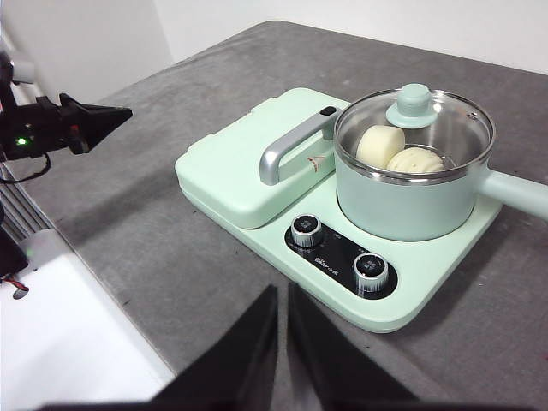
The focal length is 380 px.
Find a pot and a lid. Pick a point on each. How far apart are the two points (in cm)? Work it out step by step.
Pot: pixel (396, 205), depth: about 37.6 cm
Lid: pixel (440, 122), depth: about 41.3 cm
Gap in the image plane: about 10.6 cm
Depth gap = 41.3 - 37.6 = 3.7 cm
Total distance = sqrt(gap in the image plane^2 + depth gap^2) = sqrt(10.6^2 + 3.7^2) = 11.2 cm
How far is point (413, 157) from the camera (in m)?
0.403
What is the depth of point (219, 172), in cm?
48.4
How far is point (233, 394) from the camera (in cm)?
6.8
